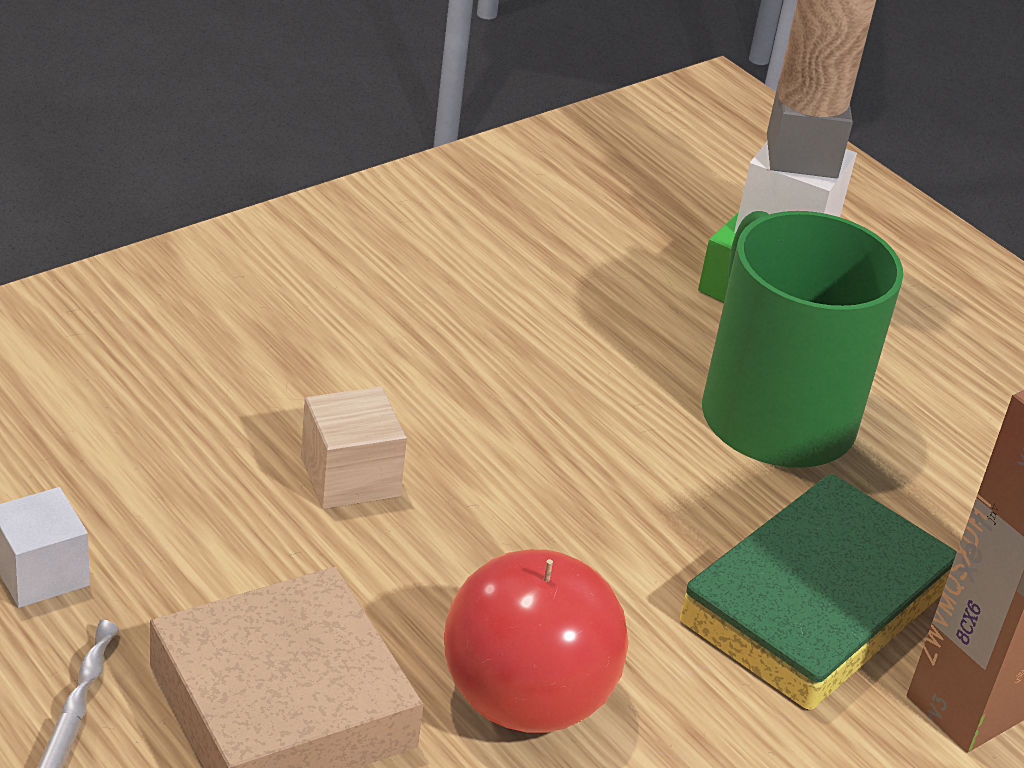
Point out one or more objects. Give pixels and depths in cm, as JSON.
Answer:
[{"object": "box", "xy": [285, 679], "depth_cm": 80.4}, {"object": "sponge", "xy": [818, 589], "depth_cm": 88.5}]

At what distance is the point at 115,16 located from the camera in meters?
2.645

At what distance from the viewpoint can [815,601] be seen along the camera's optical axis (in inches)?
34.62

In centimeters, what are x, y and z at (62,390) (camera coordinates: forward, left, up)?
(96.8, 21.7, -0.3)

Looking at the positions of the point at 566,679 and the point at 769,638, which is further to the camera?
the point at 769,638

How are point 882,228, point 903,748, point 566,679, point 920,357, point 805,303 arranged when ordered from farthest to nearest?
point 882,228
point 920,357
point 805,303
point 903,748
point 566,679

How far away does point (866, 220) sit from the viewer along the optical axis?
1.165m

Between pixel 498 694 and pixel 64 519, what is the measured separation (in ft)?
0.672

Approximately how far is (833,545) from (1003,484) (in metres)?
0.137

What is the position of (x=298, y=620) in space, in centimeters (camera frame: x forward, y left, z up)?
(83.0, 8.8, -9.8)

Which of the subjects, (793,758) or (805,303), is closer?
(793,758)

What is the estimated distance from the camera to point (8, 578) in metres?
0.857

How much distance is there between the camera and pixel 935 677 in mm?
854

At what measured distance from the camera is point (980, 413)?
1.036m

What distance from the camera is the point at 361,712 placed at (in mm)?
795

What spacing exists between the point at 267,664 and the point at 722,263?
38.2 centimetres

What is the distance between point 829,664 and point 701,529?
115 millimetres

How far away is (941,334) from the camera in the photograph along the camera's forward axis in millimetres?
1086
